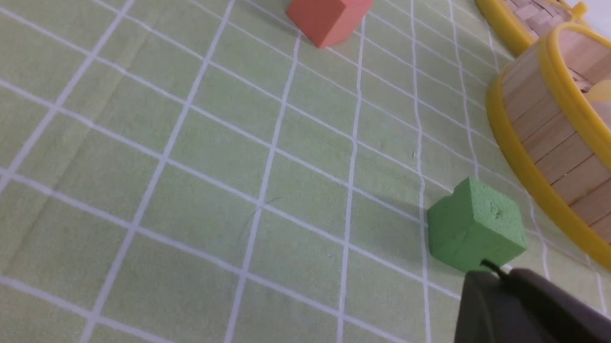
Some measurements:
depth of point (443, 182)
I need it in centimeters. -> Close to 34.0 cm.
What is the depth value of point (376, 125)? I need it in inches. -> It's 13.4 in away.
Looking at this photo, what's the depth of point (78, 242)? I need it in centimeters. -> Its depth is about 19.1 cm.
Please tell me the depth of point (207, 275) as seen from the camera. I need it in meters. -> The depth is 0.211 m.
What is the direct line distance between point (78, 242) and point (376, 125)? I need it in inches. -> Around 7.9 in, point to point.
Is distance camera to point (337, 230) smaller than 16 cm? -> No
